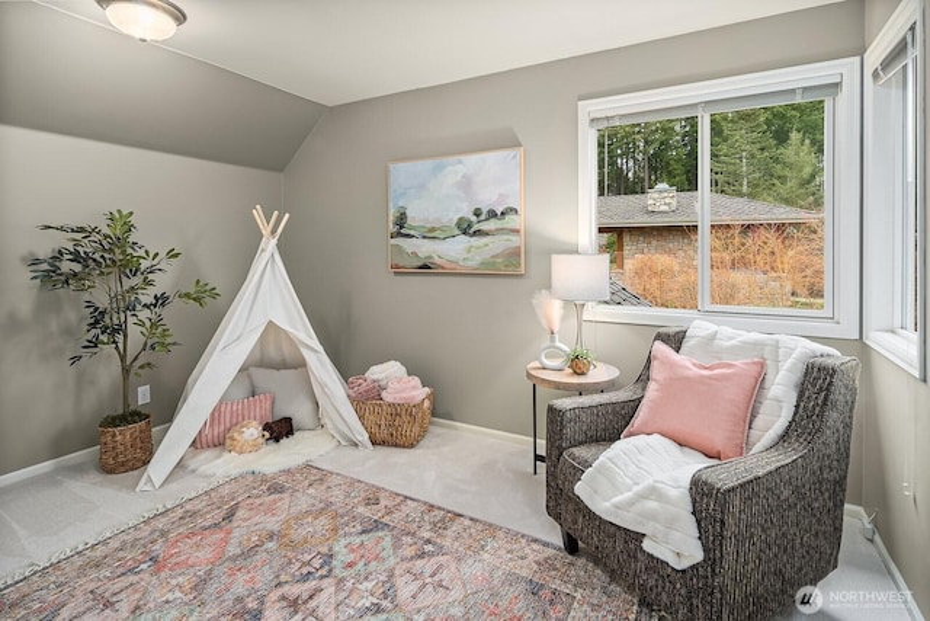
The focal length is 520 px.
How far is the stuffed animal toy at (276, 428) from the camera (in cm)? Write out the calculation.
Edges: (264, 434), (293, 425)
Real size ≈ 20.6 cm
Apparent size = √((293 - 264)² + (434 - 425)²) = 30 px
Distance from the camera = focal length · real size / apparent size = 520 · 20.6 / 30 = 357.1 cm
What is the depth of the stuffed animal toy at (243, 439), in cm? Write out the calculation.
Edges: (225, 437), (266, 437)
Real size ≈ 25.7 cm
Apparent size = 266 - 225 = 41 px
Distance from the camera = focal length · real size / apparent size = 520 · 25.7 / 41 = 326.0 cm
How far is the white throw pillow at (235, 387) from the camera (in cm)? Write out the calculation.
Edges: (219, 401), (253, 392)
Real size ≈ 24.2 cm
Apparent size = √((253 - 219)² + (401 - 392)²) = 35 px
Distance from the camera = focal length · real size / apparent size = 520 · 24.2 / 35 = 359.5 cm
